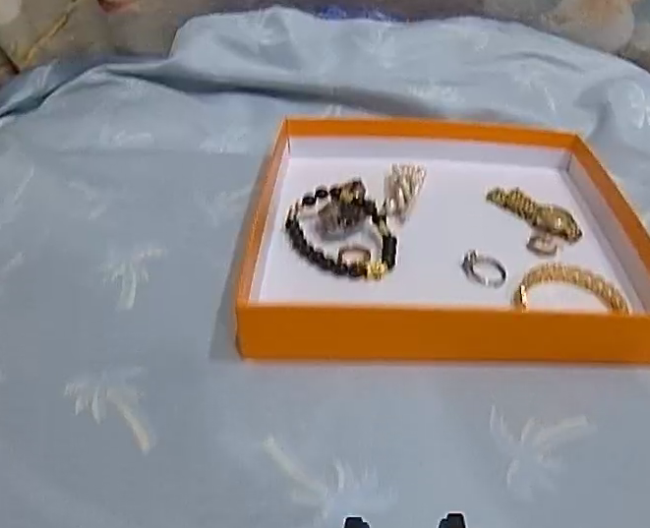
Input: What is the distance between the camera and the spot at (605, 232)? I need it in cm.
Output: 34.3
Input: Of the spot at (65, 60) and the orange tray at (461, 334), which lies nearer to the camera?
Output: orange tray at (461, 334)
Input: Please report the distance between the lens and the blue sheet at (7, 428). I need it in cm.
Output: 22.7
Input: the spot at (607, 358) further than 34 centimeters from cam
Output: nope
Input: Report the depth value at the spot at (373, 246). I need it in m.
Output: 0.333
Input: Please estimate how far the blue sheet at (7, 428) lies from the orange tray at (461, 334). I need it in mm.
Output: 198
